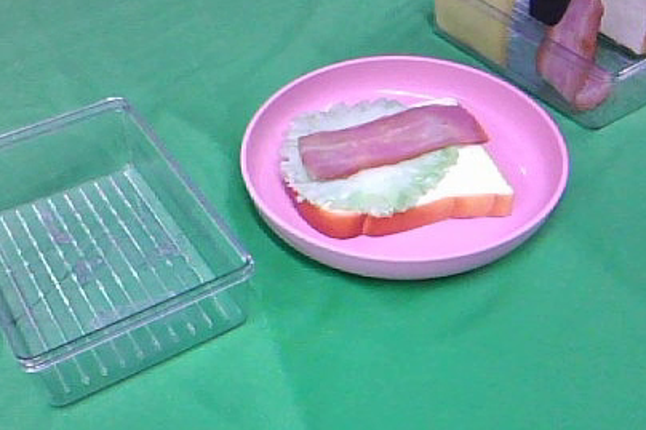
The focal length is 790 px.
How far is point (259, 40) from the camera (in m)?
0.664
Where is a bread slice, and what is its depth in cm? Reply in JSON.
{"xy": [474, 189], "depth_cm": 50.0}
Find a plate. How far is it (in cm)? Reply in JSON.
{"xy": [526, 146], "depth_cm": 53.5}
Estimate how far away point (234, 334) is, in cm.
45.8
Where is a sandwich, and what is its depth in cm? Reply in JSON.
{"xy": [370, 168], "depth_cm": 50.8}
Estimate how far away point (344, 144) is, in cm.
51.9
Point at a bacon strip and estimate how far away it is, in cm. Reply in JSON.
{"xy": [402, 136], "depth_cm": 52.1}
